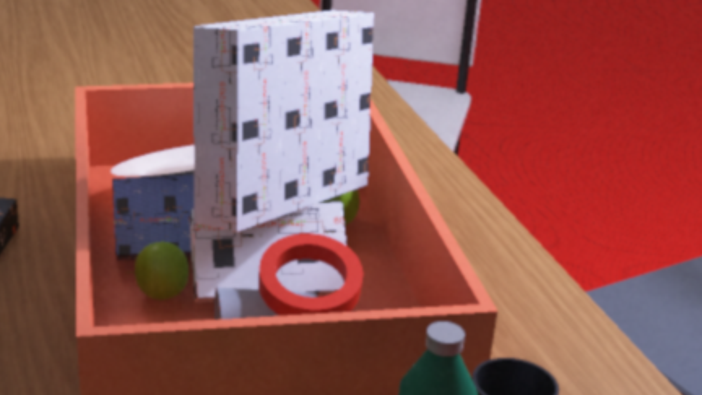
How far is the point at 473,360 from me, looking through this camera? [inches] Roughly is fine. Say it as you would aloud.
forty-three inches
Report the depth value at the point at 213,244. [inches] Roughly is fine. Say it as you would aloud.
forty-nine inches
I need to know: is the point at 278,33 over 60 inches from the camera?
no
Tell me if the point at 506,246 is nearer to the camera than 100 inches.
yes
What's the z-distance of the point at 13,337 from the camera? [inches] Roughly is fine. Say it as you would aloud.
forty-six inches
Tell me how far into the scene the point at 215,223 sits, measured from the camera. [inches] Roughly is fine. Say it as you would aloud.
forty-six inches
